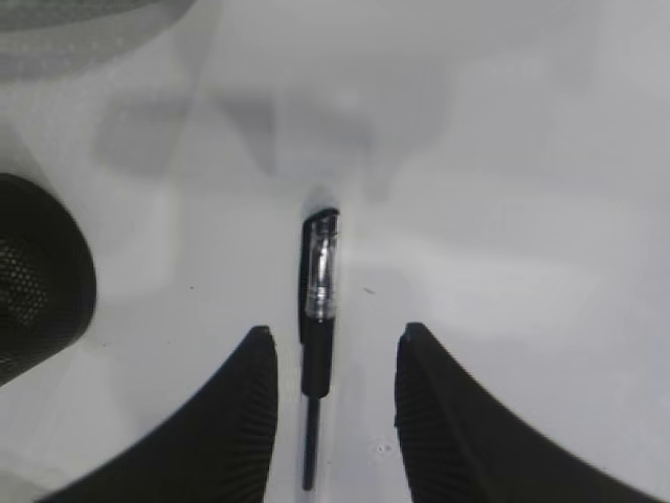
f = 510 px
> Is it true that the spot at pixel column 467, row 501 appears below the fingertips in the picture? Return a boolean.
True
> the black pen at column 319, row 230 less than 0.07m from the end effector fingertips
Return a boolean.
True
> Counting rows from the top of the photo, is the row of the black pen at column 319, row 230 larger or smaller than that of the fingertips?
Smaller
